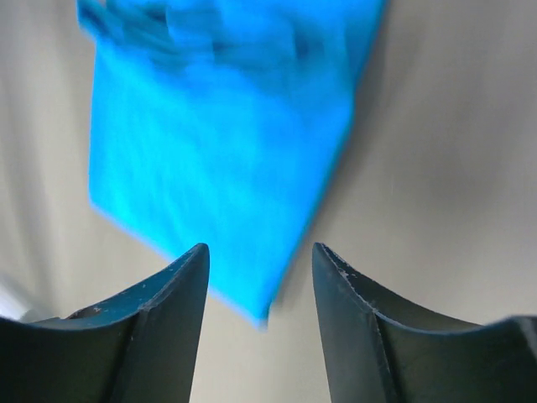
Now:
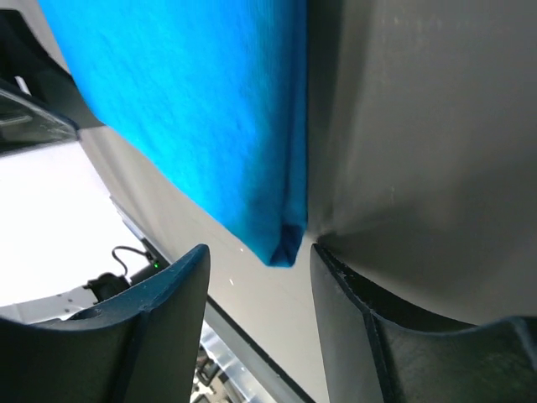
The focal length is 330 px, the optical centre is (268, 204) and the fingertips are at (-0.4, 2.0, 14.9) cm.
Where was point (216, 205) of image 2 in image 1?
[223, 277]
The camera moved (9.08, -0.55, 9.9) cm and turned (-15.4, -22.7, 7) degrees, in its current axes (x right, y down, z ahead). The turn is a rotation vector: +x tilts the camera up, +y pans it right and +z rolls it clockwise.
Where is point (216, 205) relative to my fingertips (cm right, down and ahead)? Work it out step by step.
Same point in image 1: (223, 277)
Lens distortion: small
Without the rotation = (223, 277) rotated by (15.4, 22.7, -7) degrees = (360, 184)
Disparity in x = 360 − 216 = 144 px
Pixels from centre = 360 − 268 = 92 px
Depth = (focal length × move right − pixels from centre × move ahead) / disparity = (330 × 9.08 − 92 × 9.9) / 144 = (2996.4 − 910.8) / 144 = 2085.6 / 144 = 14.5 cm
Right of the camera = (x − centre x) × depth / focal length = (216 − 268) × 14.5 / 330 = -2.3 cm
Down from the camera = (y − centre y) × depth / focal length = (205 − 204) × 14.5 / 330 = 0.0 cm
From the fingertips = (right, down, depth) − fingertips = (-2.3, 0.0, 14.5) − (-0.4, 2.0, 14.9) = (-1.9, -2.0, -0.4) cm
Between the fingers? maybe
